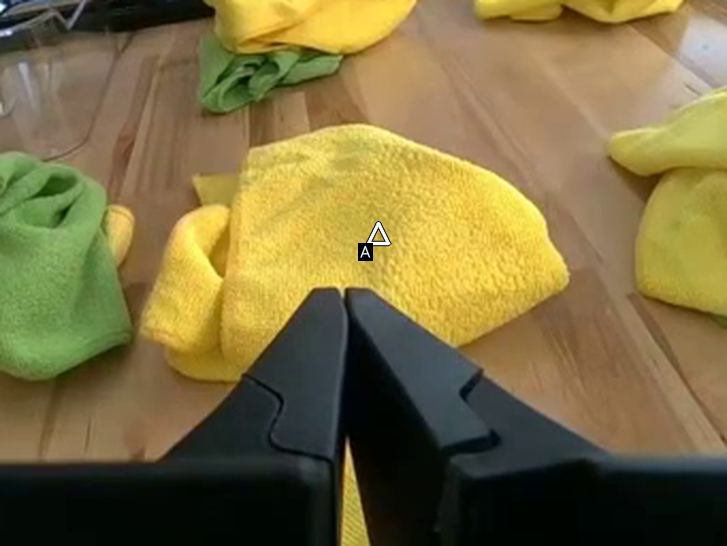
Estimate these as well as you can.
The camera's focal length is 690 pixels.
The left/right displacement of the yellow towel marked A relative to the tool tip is 1.2 inches to the right.
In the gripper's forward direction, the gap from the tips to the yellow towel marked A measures 7.1 inches.
